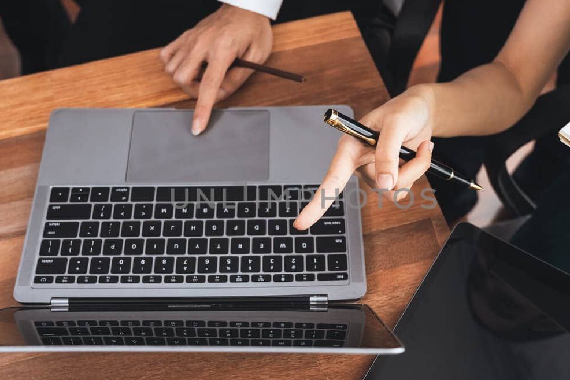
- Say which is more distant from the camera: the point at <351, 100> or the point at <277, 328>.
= point at <351, 100>
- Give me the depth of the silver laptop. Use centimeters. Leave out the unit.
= 62.3
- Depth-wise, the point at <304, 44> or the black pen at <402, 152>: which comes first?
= black pen at <402, 152>
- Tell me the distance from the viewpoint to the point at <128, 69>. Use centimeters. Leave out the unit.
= 73.9
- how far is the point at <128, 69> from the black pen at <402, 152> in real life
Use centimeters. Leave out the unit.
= 29.7
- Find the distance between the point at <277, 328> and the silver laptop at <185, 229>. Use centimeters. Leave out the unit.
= 11.9
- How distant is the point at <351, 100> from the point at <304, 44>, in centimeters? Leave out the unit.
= 8.7
